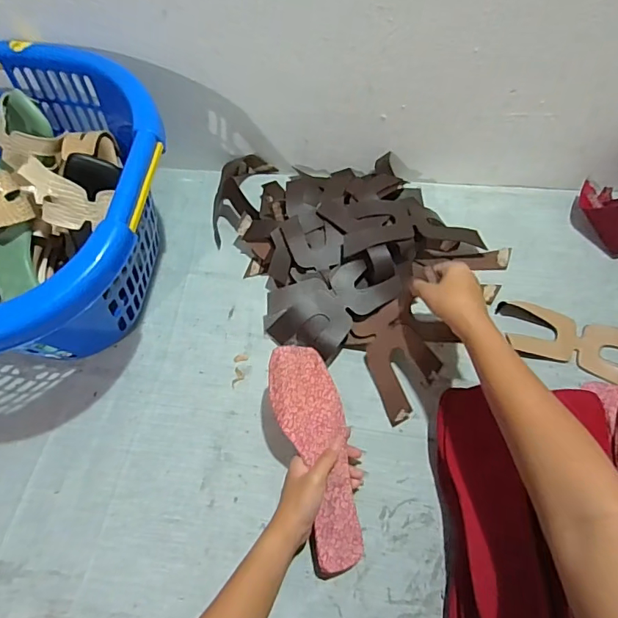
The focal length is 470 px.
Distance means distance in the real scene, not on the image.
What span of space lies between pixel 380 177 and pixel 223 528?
1.705 feet

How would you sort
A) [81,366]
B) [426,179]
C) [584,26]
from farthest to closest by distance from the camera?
[426,179] → [81,366] → [584,26]

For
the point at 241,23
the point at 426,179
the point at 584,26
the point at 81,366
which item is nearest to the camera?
the point at 584,26

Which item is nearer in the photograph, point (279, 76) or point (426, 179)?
point (279, 76)

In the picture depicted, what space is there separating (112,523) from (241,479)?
153 millimetres

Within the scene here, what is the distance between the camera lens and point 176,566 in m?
0.510

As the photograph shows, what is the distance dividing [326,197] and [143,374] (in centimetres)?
35.4

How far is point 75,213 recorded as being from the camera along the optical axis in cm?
54.4

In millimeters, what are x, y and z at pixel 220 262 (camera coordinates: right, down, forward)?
(-134, -69, 712)

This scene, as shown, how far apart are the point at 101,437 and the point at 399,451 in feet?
1.217

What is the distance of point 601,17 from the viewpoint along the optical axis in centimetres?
51.1

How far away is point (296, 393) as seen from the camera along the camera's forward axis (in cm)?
52.5

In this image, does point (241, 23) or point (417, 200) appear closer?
point (241, 23)

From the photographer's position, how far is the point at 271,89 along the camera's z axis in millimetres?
645

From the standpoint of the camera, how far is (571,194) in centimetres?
73.1

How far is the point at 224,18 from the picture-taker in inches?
22.54

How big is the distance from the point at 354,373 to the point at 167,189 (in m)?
0.437

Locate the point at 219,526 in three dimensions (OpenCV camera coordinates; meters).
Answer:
(-0.102, 0.249, 0.529)

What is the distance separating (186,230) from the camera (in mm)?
743

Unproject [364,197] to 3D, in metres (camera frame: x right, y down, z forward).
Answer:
(0.079, -0.157, 0.672)

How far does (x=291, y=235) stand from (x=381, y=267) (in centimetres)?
13.1

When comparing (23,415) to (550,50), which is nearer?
(550,50)

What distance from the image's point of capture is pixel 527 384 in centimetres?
38.9
